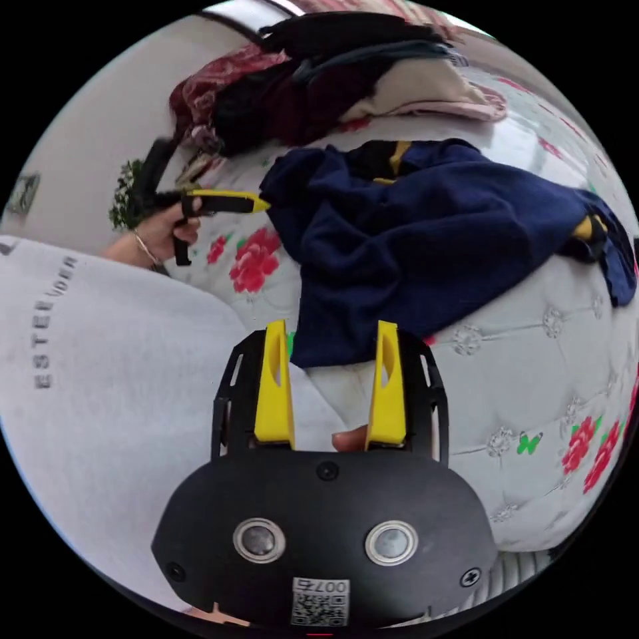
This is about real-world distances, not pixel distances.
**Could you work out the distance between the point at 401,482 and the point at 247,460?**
approx 0.046 m

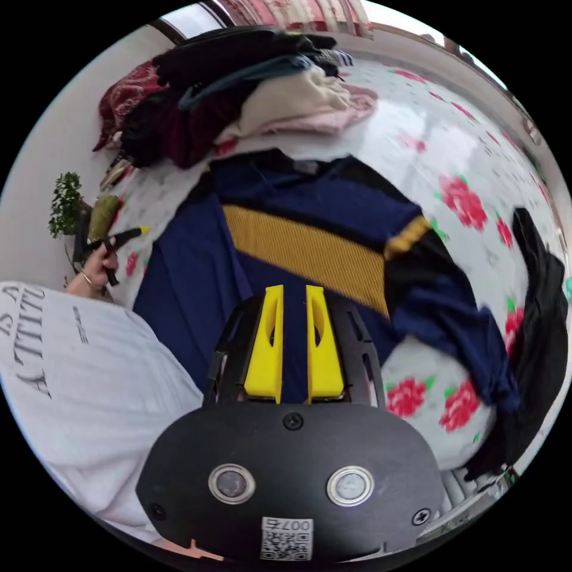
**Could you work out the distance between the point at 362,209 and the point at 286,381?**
approx 0.360 m

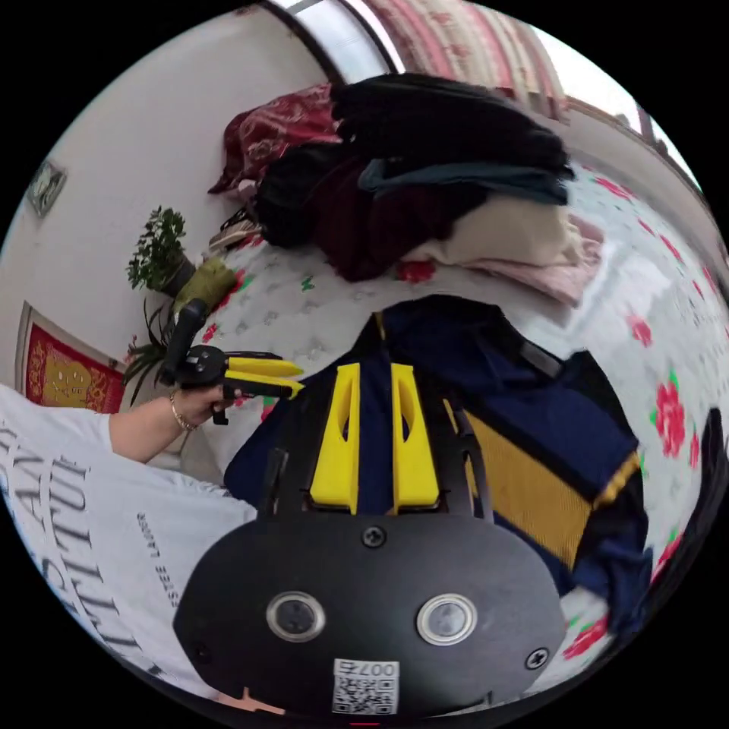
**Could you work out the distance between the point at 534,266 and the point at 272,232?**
approx 0.789 m

